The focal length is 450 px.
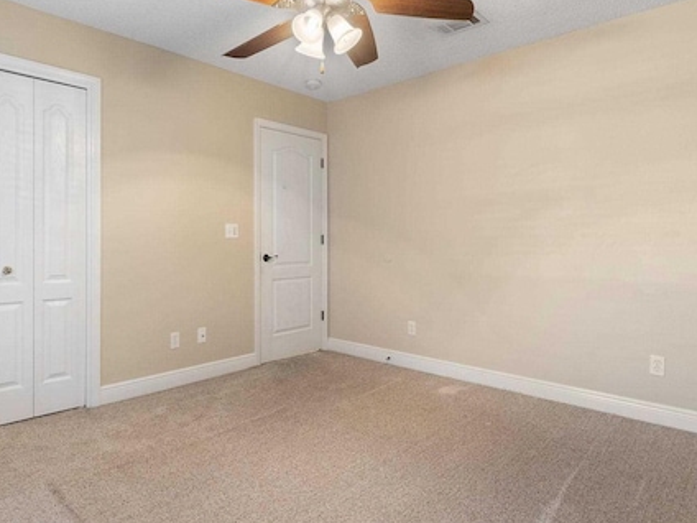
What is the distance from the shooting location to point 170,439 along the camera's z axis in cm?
246

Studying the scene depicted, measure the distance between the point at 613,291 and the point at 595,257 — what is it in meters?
0.24

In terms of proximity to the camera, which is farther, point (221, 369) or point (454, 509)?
point (221, 369)

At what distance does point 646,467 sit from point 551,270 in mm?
1299

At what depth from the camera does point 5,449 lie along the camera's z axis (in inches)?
88.8

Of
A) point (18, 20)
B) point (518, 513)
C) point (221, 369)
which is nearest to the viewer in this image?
point (518, 513)

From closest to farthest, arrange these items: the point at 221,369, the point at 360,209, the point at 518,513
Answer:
the point at 518,513
the point at 221,369
the point at 360,209

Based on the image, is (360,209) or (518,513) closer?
(518,513)

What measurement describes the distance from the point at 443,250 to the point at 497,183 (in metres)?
0.69

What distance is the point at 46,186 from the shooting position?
263cm

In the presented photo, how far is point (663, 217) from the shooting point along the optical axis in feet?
9.40

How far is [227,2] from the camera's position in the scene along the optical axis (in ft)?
8.23

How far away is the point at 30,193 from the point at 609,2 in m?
3.67

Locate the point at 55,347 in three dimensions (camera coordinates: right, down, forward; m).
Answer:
(-1.90, 0.55, 2.75)

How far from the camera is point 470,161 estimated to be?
3.61m

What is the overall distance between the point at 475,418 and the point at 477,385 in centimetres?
68

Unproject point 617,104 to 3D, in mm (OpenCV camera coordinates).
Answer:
(1691, -1010, 2975)

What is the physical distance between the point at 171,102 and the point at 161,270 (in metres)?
1.27

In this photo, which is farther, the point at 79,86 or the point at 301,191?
the point at 301,191

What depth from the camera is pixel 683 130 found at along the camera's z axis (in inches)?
110

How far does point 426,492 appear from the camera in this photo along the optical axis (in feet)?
6.78

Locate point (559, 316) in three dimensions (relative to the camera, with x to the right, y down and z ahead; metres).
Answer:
(1.43, 0.37, 3.26)

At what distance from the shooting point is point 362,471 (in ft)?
7.30
